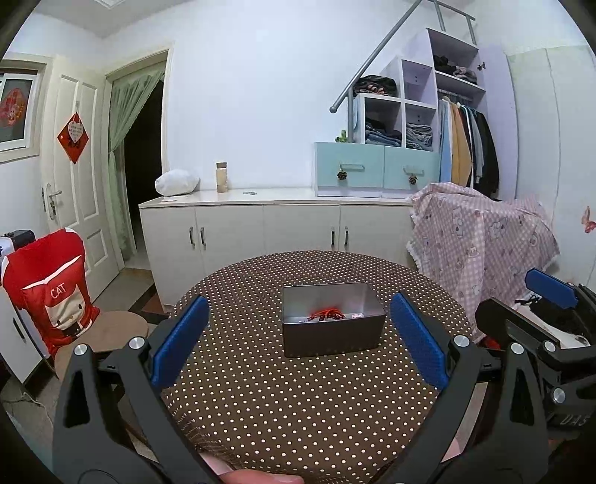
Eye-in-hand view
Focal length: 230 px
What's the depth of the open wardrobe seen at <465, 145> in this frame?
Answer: 101.1 centimetres
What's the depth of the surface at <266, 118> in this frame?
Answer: 140.5 centimetres
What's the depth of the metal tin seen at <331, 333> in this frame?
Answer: 27.7 centimetres
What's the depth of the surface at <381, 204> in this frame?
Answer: 111.0 centimetres
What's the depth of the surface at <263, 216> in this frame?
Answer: 112.6 centimetres
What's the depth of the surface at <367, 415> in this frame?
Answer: 19.0 centimetres
